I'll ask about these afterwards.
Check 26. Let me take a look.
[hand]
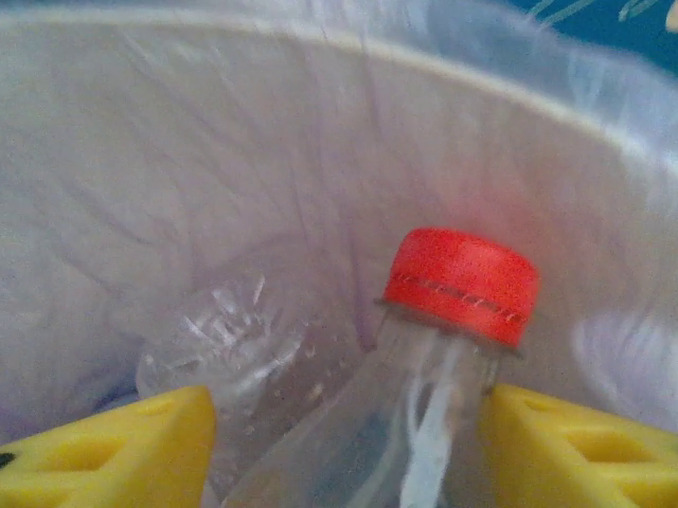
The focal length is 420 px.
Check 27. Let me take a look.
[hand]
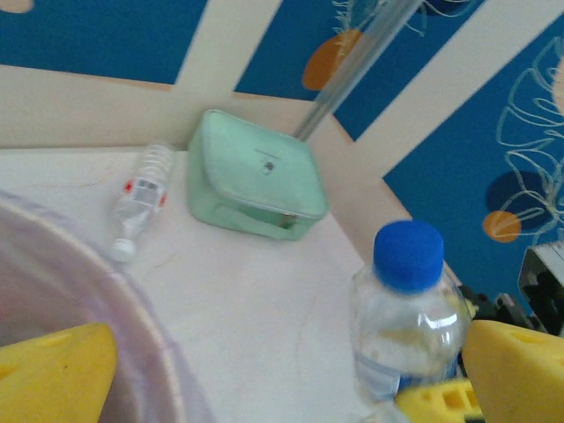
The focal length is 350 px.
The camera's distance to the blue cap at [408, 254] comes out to 150 mm.
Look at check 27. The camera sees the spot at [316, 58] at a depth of 729 mm.
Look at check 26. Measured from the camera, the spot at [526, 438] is 73 mm away.
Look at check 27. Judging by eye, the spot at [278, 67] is 692 mm from the camera.
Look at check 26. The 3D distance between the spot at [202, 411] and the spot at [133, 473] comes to 27 mm.
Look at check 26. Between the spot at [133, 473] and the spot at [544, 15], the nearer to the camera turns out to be the spot at [133, 473].
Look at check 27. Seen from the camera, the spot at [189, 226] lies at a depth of 594 mm.
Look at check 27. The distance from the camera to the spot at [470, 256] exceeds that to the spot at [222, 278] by 127 mm.
